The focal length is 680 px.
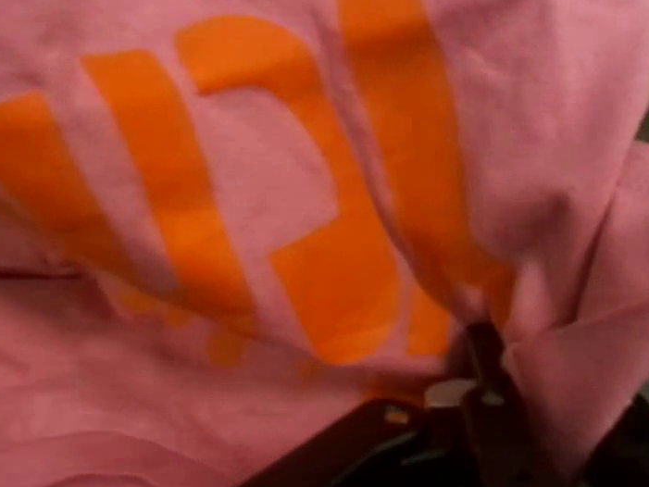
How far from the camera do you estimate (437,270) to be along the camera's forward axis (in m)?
0.15

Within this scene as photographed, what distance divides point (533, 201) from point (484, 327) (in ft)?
0.10

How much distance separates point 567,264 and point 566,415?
0.03 metres

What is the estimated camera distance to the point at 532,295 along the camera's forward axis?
133 mm

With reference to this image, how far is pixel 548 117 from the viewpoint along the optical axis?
12.7cm

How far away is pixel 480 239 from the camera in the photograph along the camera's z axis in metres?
0.14

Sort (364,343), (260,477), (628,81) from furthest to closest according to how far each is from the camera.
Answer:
1. (364,343)
2. (628,81)
3. (260,477)

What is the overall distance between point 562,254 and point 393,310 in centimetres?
3.9

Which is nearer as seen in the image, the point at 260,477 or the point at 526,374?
the point at 260,477

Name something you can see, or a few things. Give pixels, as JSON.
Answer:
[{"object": "pink t-shirt", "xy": [262, 170]}]

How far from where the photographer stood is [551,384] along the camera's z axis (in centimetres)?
12.0

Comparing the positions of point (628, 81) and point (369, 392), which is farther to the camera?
point (369, 392)

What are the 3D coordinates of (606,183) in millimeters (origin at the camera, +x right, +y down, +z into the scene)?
(54, -12, 126)

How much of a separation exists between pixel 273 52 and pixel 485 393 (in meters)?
0.08

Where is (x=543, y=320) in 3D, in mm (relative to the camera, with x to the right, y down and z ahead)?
(44, 16, 132)

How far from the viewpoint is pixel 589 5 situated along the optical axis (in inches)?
4.92

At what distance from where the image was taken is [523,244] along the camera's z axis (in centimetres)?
13.4

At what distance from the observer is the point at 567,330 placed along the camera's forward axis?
0.12 meters
